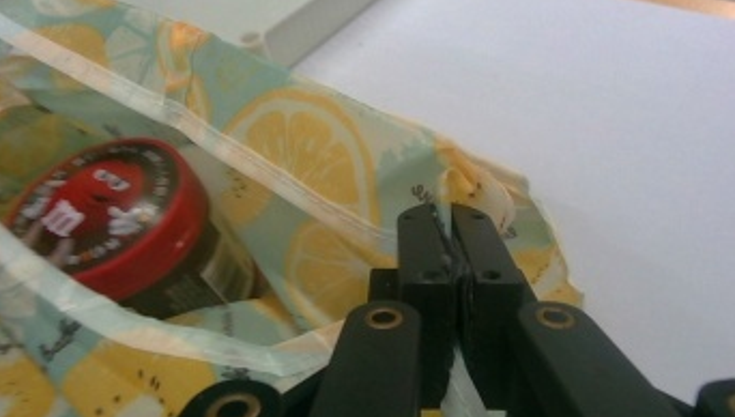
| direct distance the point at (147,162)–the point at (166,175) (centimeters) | 1 |
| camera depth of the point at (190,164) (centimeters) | 18 |
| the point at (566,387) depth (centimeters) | 5 |
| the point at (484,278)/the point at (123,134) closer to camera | point at (484,278) |
